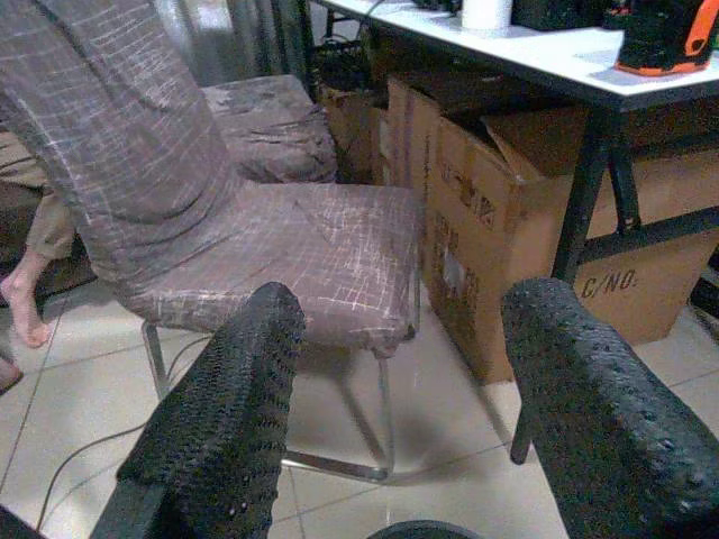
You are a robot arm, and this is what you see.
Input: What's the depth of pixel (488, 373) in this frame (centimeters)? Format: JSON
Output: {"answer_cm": 93.5}
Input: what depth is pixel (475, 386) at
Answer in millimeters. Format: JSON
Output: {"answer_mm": 967}
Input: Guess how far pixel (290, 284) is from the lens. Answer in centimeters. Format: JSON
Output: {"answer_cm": 64.2}
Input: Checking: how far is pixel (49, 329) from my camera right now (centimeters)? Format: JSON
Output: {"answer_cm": 114.4}
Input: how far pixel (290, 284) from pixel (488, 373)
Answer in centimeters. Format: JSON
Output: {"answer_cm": 50.0}
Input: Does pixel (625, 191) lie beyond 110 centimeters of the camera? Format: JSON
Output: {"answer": false}
